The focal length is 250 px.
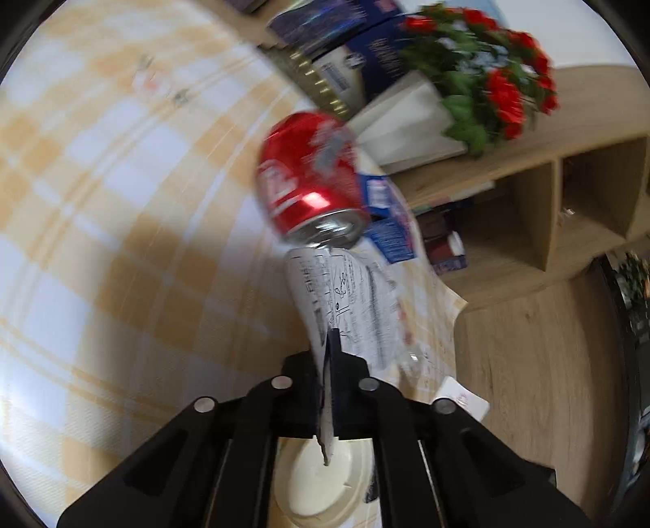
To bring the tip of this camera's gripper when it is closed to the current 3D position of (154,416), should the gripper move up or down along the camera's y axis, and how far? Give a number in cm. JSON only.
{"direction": "down", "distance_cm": 2.4}

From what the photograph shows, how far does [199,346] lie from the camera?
9.9 cm

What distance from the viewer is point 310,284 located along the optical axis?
0.379 ft

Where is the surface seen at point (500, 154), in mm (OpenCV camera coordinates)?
(317, -207, 327)

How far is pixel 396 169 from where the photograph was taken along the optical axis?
1.371ft

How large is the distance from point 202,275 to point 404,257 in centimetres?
25.5

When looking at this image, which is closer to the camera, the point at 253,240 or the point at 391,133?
the point at 253,240

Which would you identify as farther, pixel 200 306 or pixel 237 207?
pixel 237 207

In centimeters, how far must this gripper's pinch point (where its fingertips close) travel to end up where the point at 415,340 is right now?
25.7

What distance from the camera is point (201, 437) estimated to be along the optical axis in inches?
2.02

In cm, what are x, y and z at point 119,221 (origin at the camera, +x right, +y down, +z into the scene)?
(-8.8, -2.1, 8.0)

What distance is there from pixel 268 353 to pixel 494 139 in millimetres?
419

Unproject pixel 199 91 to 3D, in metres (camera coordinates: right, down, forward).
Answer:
(-0.089, -0.128, 0.129)

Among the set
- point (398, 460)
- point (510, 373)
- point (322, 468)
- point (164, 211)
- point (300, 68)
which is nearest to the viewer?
point (398, 460)

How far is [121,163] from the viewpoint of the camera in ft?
0.269

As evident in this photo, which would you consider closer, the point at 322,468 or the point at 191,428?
the point at 191,428

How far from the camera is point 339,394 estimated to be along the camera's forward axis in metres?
0.076

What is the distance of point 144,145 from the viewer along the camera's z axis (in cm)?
9.3

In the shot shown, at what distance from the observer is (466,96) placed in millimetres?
223

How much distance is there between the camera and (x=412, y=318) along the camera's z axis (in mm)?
348

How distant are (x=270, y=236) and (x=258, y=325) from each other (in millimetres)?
58

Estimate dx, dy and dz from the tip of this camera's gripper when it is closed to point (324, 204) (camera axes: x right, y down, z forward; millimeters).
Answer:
(1, -71, 7)

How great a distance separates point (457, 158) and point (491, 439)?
47.3 centimetres

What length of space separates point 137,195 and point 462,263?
79.5 centimetres

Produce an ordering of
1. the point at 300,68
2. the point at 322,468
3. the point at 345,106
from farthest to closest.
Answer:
the point at 345,106 > the point at 300,68 > the point at 322,468

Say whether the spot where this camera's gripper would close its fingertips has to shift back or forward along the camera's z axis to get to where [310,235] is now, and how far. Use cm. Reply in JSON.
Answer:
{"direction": "forward", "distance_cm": 2.2}

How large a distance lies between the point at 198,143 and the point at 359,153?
0.285m
